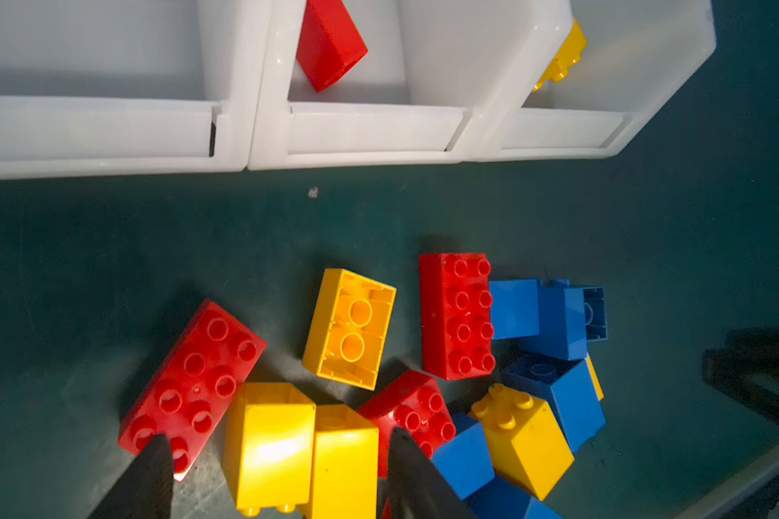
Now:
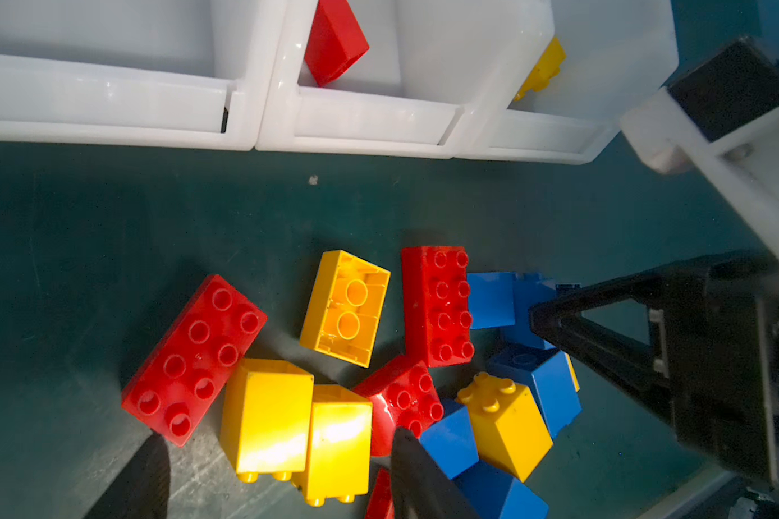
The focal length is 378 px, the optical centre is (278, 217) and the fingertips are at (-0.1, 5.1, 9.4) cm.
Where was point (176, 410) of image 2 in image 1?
[174, 445]
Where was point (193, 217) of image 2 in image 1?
[187, 240]
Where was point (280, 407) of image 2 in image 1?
[281, 438]
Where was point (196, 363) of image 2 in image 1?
[193, 396]
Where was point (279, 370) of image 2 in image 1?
[279, 401]
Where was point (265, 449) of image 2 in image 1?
[266, 482]
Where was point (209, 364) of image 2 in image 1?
[207, 397]
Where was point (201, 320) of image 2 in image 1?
[196, 352]
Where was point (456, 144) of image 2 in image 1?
[465, 148]
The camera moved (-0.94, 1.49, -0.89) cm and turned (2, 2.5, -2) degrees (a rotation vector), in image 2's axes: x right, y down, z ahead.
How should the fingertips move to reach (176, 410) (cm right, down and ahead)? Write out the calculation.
Match in image 1: (174, 445)
Lens distortion: small
Corrected for the turn = (174, 445) rotated by (-2, -2.5, 2) degrees = (145, 462)
Parallax in y = 462 - 410 = 52 px
Pixels from centre = 462 - 217 = 245 px
Depth = (focal length * move down - pixels from centre * move ahead) / parallax = (378 * 1.49 - 245 * (-0.89)) / 52 = (563.22 - (-218.05)) / 52 = 781.27 / 52 = 15.0 cm
Right of the camera ~ -4.1 cm
Down from the camera ~ 7.1 cm
From the fingertips = (right, down, depth) - fingertips = (-4.1, 7.1, 15.0) - (-0.1, 5.1, 9.4) = (-4.0, 2.0, 5.6) cm
Between the fingers? no
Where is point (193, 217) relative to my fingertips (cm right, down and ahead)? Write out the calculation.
Match in image 1: (187, 240)
Lens distortion: small
Corrected for the turn = (187, 240) rotated by (-2, -2.5, 2) degrees = (168, 250)
Parallax in y = 250 - 217 = 33 px
Pixels from centre = 250 - 217 = 33 px
Depth = (focal length * move down - pixels from centre * move ahead) / parallax = (378 * 1.49 - 33 * (-0.89)) / 33 = (563.22 - (-29.37)) / 33 = 592.59 / 33 = 18.0 cm
Right of the camera = (x - centre x) * depth / focal length = (193 - 278) * 18.0 / 378 = -4.0 cm
Down from the camera = (y - centre y) * depth / focal length = (217 - 217) * 18.0 / 378 = 0.0 cm
From the fingertips = (right, down, depth) - fingertips = (-4.0, 0.0, 18.0) - (-0.1, 5.1, 9.4) = (-3.9, -5.1, 8.6) cm
Between the fingers? no
